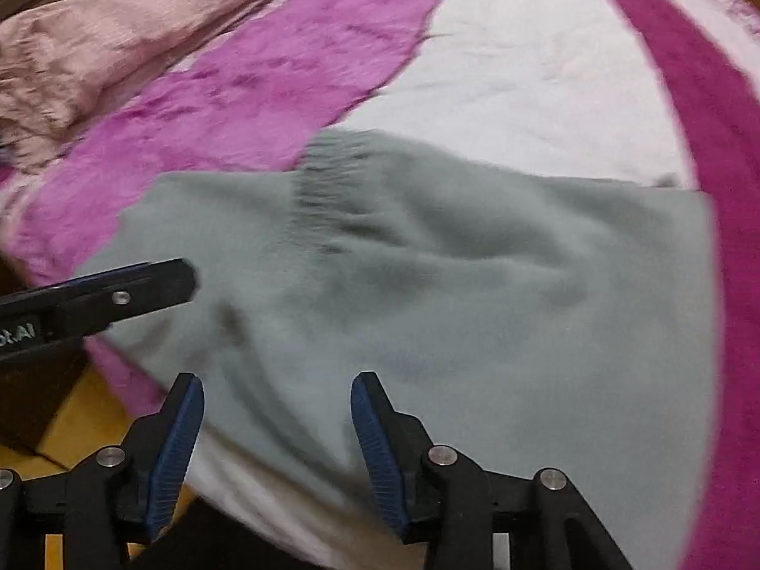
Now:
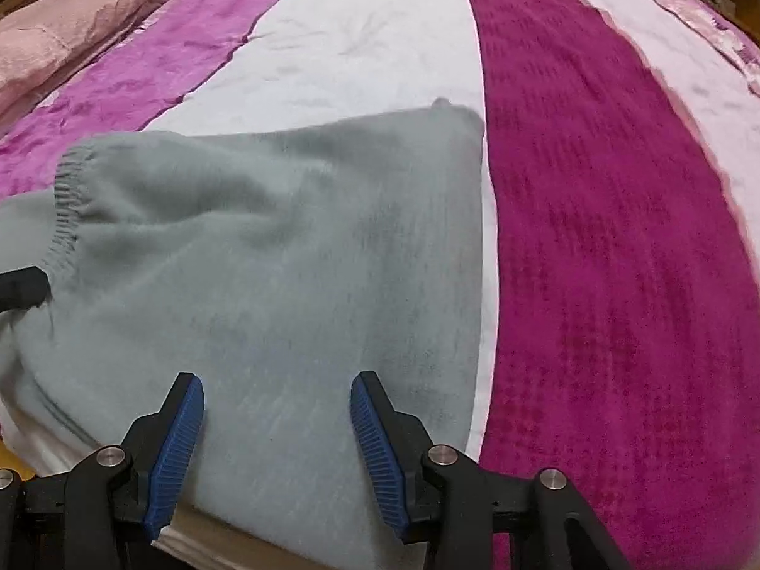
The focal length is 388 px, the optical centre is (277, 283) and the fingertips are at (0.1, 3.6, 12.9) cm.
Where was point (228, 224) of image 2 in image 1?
[523, 275]
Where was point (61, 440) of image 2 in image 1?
[288, 477]
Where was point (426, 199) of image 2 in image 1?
[696, 283]
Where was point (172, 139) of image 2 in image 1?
[451, 159]
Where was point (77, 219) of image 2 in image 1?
[336, 227]
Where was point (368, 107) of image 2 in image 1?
[605, 159]
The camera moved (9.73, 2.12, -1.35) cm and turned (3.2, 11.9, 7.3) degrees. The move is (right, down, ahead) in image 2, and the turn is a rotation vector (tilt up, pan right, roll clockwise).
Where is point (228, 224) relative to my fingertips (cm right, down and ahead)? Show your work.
Match in image 1: (523, 275)
Lens distortion: too large to triangulate
Estimated depth ≈ 17.2 cm
Right of the camera = (x - centre x) × depth / focal length = (228 - 277) × 17.2 / 388 = -2.2 cm
Down from the camera = (y - centre y) × depth / focal length = (224 - 283) × 17.2 / 388 = -2.6 cm
Offset = (right, down, depth) - fingertips = (-2.2, -2.6, 17.2) - (0.1, 3.6, 12.9) = (-2.3, -6.2, 4.3) cm
Would closing now pinch that exact spot? no
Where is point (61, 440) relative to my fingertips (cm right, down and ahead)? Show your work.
Match in image 1: (288, 477)
Lens distortion: too large to triangulate
Estimated depth ≈ 15.4 cm
Right of the camera ≈ -10.3 cm
Down from the camera ≈ 7.5 cm
Offset = (right, down, depth) - fingertips = (-10.3, 7.5, 15.4) - (0.1, 3.6, 12.9) = (-10.4, 3.9, 2.5) cm
Would closing now pinch that exact spot? no
